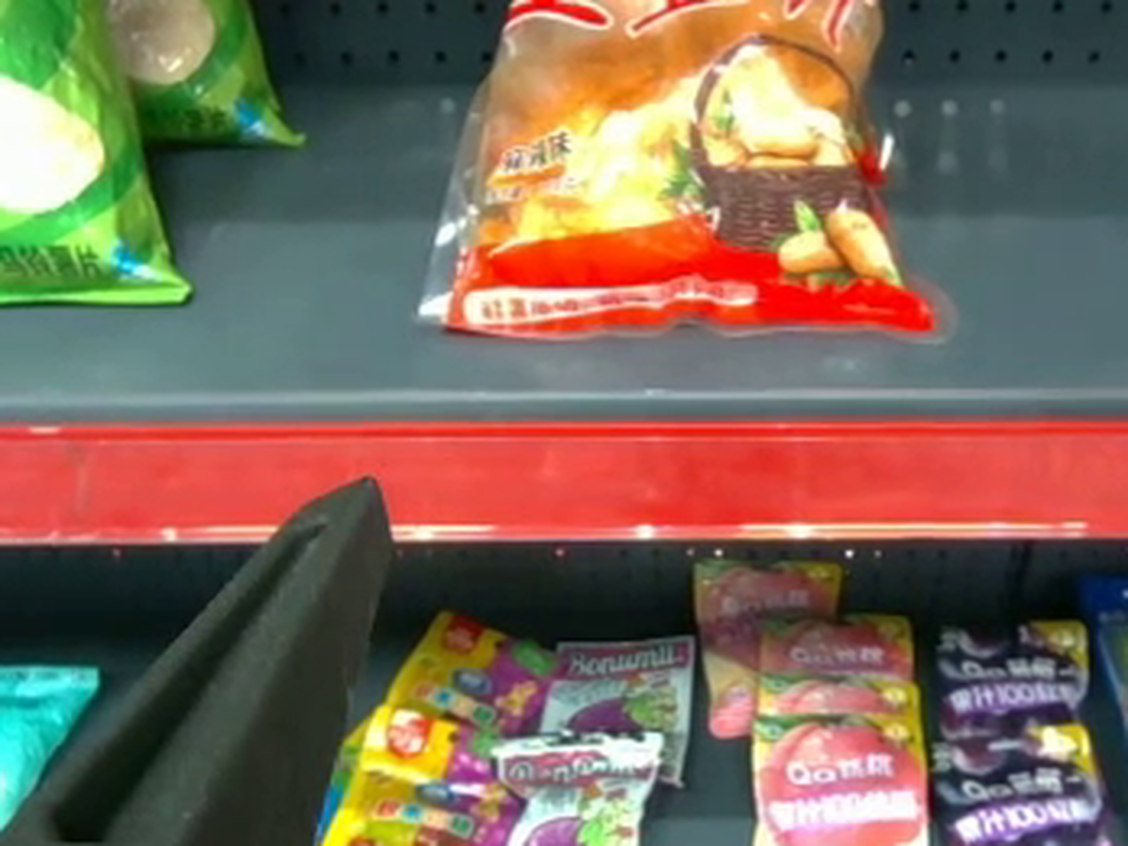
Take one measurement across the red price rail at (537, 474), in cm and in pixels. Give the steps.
True size ≈ 3.8 cm
Endpoints: (537, 425), (538, 538)
Size in the image = √((538 - 537)² + (538 - 425)²) = 113 px
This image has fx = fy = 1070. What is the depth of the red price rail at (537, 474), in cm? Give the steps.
Depth = focal length · true size / size in the image = 1070 · 3.8 / 113 = 36.0 cm
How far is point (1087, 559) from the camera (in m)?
0.81
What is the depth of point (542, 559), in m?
0.80
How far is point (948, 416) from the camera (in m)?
0.35
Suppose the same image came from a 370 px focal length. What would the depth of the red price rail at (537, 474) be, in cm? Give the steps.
Depth = focal length · true size / size in the image = 370 · 3.8 / 113 = 12.4 cm
